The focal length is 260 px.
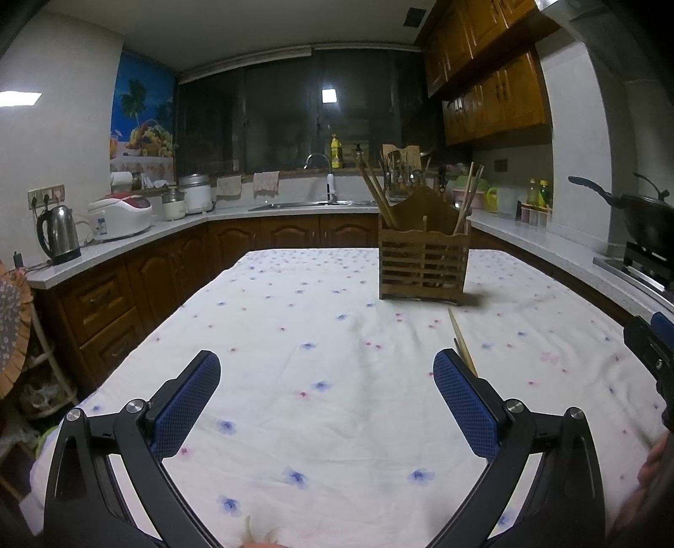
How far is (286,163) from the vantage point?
6.564ft

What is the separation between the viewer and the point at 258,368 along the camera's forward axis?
262mm

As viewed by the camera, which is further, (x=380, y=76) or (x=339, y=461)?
(x=380, y=76)

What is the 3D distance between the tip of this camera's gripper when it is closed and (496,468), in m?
0.101

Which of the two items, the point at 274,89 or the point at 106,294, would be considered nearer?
the point at 106,294

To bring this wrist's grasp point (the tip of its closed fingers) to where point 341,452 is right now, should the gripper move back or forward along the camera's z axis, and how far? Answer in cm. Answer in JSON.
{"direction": "forward", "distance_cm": 3.3}

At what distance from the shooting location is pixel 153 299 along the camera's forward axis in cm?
100.6

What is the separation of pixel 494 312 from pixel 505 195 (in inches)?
41.46

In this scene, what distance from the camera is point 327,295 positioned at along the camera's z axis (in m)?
0.440

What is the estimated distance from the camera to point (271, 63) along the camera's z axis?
1701mm

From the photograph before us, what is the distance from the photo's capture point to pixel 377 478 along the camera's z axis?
0.455 feet

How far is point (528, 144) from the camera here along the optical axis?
100.6 centimetres

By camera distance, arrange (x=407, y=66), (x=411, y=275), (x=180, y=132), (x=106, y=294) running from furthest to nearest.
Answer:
(x=180, y=132) → (x=407, y=66) → (x=106, y=294) → (x=411, y=275)

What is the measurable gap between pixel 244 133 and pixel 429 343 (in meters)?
2.279

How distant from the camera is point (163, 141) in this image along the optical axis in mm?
1740

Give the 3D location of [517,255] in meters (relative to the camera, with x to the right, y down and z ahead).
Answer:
(0.611, -0.068, 0.654)

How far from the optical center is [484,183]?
151.0 cm

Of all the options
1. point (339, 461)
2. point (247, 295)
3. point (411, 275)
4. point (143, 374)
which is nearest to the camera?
point (339, 461)

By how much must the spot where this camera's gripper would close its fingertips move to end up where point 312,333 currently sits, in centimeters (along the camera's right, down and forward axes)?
(-1.5, 3.8, 19.8)

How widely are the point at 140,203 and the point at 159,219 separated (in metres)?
0.599

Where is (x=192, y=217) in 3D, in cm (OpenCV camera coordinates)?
(-86.2, -38.8, 151.9)

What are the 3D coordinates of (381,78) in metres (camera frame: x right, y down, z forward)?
(0.482, -1.683, 1.697)

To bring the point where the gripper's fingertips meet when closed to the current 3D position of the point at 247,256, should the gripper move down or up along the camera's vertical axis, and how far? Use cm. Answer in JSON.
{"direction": "up", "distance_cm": 9.0}

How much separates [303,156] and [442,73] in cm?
129.5

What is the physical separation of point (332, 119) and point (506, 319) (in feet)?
6.766

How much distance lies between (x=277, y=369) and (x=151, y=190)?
1.892 meters

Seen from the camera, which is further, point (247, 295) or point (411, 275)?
point (247, 295)
